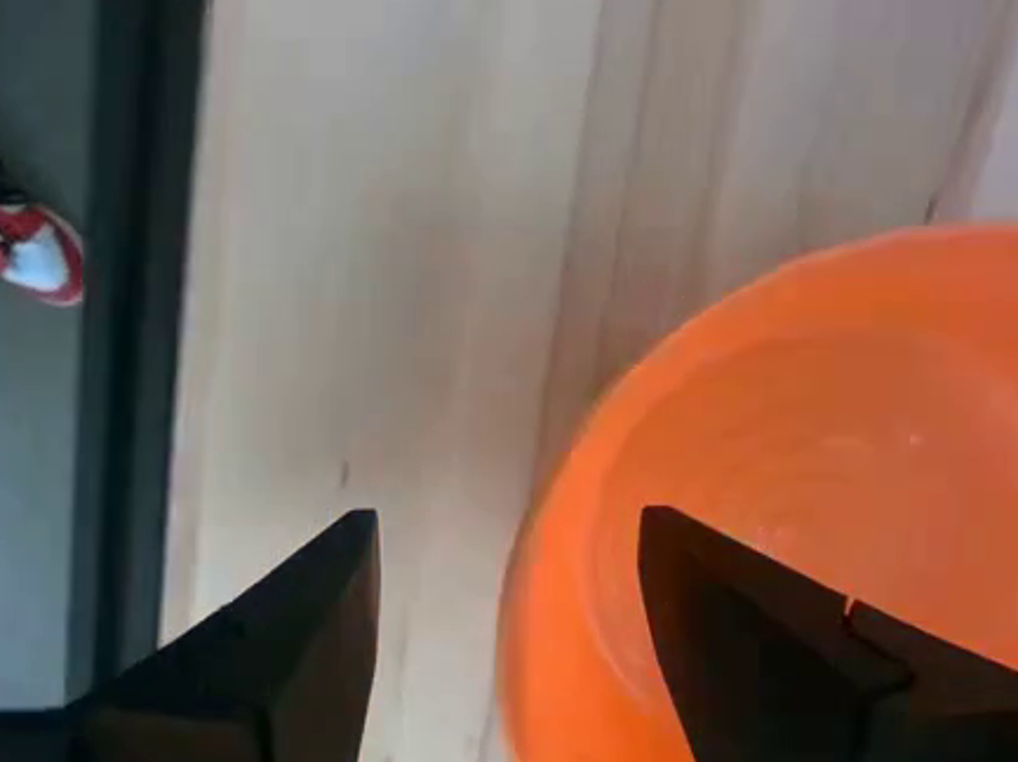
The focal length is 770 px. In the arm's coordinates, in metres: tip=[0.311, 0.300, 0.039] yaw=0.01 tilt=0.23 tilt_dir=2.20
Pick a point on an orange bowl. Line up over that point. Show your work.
Orange bowl: pixel (920, 415)
Going straight down, the gripper lands at: (536, 501)
Error right in the picture ≈ 0.069 m
Error up in the picture ≈ 0.014 m
Picture right, in the arm's axes = (cos(yaw), sin(yaw)) = (cos(0.01), sin(0.01)) = (1.000, 0.010)
Picture up, in the arm's axes = (-sin(yaw), cos(yaw)) = (-0.010, 1.000)
Move = error right * picture right + error up * picture up = 0.069 * (1.000, 0.010) + 0.014 * (-0.010, 1.000) = (0.069, 0.015) m
Goal = tip + move = (0.311, 0.300) + (0.069, 0.015) = (0.380, 0.315) m
Length of the move = sqrt(0.069^2 + 0.015^2) = 0.071 m
Already lined up (within 0.02 m)? 0.071 >= 0.02, so no
